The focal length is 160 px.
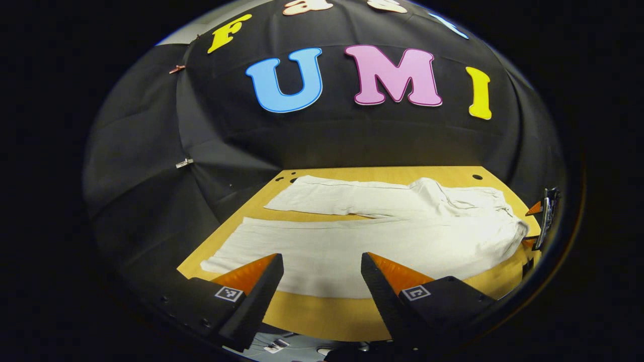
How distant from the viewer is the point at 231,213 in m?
0.83

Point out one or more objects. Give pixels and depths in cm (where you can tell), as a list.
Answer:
- black cloth wall (352, 146): 64.2 cm
- waist (513, 227)
- wooden table (322, 317)
- cuffs (213, 261): 29.4 cm

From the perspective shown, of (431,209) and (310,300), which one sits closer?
(310,300)

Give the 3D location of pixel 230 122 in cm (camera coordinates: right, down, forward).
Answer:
(-45.7, -35.0, 65.3)

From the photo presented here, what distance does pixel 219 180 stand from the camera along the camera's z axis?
0.77 m

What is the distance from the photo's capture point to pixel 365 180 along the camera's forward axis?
0.60 meters

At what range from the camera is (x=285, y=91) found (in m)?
0.52

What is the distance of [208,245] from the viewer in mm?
366

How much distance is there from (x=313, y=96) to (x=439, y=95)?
0.48 metres

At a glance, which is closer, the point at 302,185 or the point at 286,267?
the point at 286,267

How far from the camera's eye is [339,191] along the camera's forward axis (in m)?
0.56

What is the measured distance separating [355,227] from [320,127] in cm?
45.2

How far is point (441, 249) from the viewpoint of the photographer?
0.791ft

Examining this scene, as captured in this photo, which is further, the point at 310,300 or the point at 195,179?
the point at 195,179

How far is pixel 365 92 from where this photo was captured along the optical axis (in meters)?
0.46

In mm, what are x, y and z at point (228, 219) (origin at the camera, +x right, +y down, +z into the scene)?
(-331, 143, 487)

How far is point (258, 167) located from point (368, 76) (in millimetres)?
732

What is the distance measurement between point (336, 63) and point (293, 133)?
1.260ft
